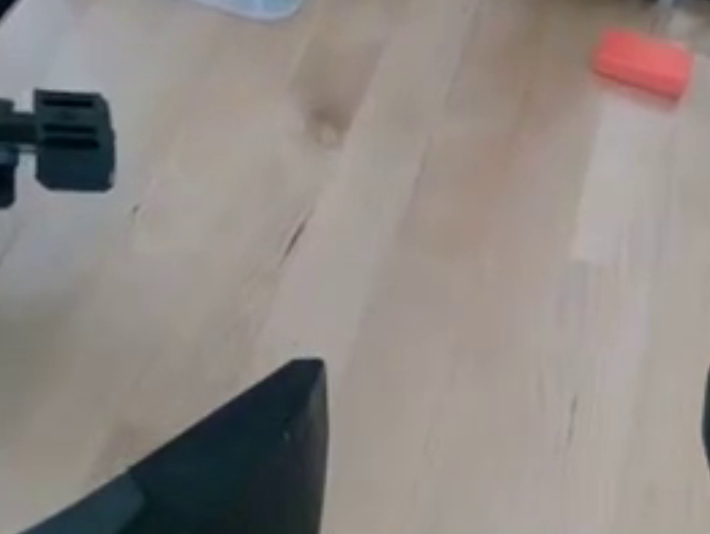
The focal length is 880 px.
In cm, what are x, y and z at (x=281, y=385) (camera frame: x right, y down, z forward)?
(-0.8, 1.4, 10.2)

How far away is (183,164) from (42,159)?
131 mm

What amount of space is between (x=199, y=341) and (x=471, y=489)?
0.152 metres

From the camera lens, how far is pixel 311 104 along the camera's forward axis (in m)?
0.536

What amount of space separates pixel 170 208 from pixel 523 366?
0.209 m

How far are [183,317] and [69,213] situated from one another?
0.303 ft

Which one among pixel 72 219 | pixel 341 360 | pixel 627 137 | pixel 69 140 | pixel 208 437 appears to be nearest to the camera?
pixel 208 437

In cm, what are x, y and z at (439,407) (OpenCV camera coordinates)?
(4.2, 6.9, 43.2)

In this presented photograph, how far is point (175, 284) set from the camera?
466mm

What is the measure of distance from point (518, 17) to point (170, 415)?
0.346 meters

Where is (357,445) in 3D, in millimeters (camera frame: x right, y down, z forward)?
(2, 85, 421)

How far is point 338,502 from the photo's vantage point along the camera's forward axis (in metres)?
0.405

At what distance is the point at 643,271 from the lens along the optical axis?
1.570 feet

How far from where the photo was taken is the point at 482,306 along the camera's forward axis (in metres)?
0.464

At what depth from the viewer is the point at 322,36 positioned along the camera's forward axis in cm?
56.7

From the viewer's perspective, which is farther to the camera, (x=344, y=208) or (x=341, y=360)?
(x=344, y=208)

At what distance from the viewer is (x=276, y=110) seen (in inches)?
20.97

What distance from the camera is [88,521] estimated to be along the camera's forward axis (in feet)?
0.230

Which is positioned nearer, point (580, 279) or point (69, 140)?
point (69, 140)

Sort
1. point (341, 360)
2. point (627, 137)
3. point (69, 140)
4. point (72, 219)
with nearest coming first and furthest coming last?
point (69, 140) < point (341, 360) < point (72, 219) < point (627, 137)

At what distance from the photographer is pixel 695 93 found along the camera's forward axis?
0.552 metres

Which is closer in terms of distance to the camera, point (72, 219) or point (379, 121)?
point (72, 219)

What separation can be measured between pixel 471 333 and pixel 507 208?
0.280 feet
